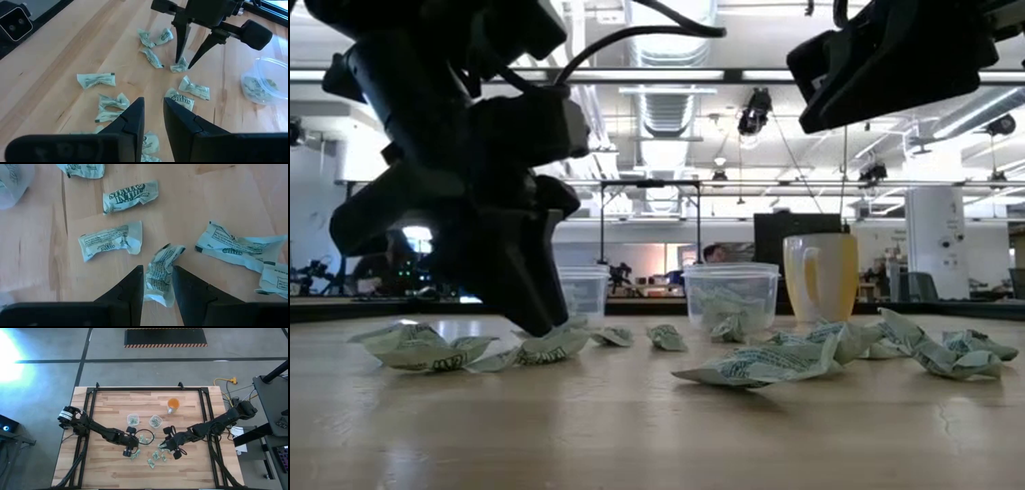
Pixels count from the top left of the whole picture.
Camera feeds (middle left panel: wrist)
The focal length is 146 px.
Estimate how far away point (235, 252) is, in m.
0.107
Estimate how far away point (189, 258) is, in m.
0.118
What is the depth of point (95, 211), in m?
0.141
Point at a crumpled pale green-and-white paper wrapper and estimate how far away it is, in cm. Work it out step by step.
Pixel: (161, 274)
Edges: (156, 301), (168, 243)
Size in the image = √((168 - 156)² + (301 - 243)²) = 59 px
Real size ≈ 4.5 cm
Distance from the camera = focal length · real size / size in the image = 146 · 4.5 / 59 = 11.1 cm
